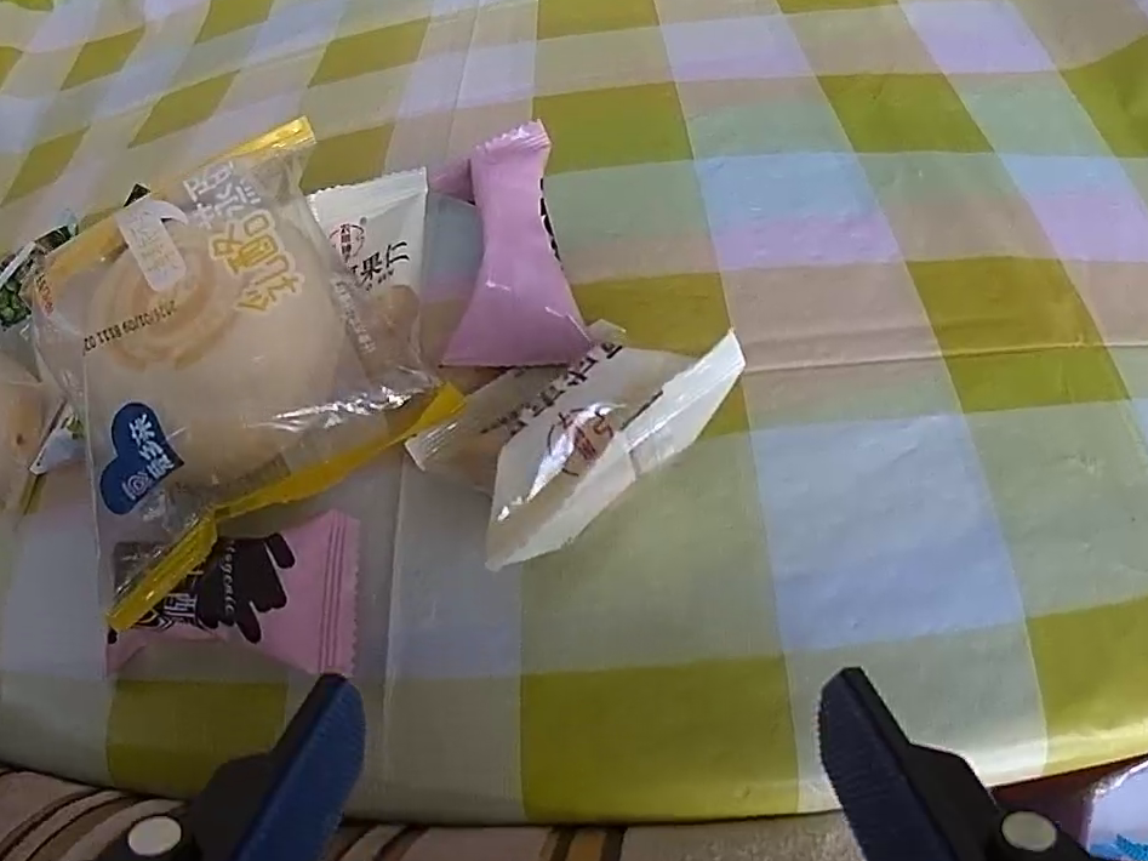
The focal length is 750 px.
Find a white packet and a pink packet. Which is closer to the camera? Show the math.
White packet: at (620, 410), depth ≈ 14.1 cm
Pink packet: at (519, 317), depth ≈ 18.2 cm
Compare the depths: 14.1 < 18.2
Answer: white packet
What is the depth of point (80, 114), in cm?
34.7
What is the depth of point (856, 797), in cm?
9.4
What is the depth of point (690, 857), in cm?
13.1
